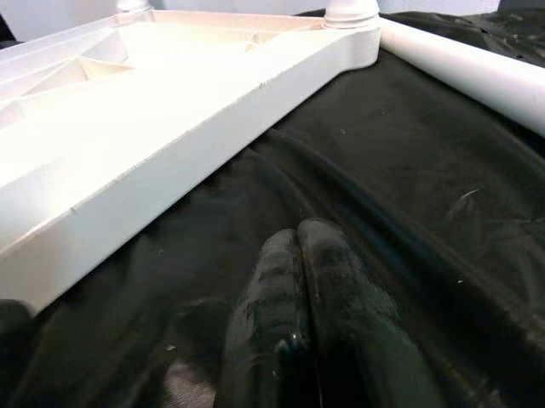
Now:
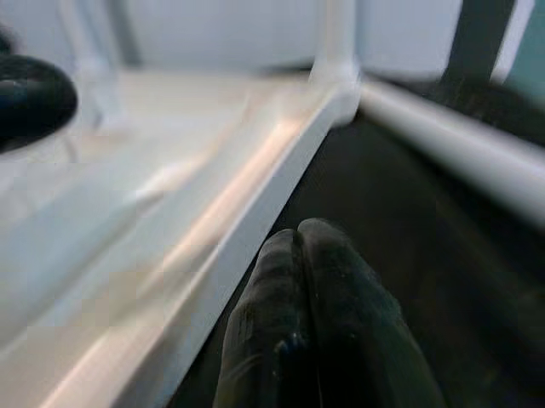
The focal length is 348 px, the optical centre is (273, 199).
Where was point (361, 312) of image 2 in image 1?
on the gripper
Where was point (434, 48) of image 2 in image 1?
out of view
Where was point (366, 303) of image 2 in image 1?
on the gripper
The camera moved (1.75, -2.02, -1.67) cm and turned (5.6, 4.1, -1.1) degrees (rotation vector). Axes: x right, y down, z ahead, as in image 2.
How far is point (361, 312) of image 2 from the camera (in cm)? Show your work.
In image 1: it moves with the camera, so can't triangulate
Estimated depth ≈ 5.9 cm
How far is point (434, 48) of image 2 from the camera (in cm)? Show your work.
In image 1: out of view, so can't triangulate
Estimated depth ≈ 49.9 cm
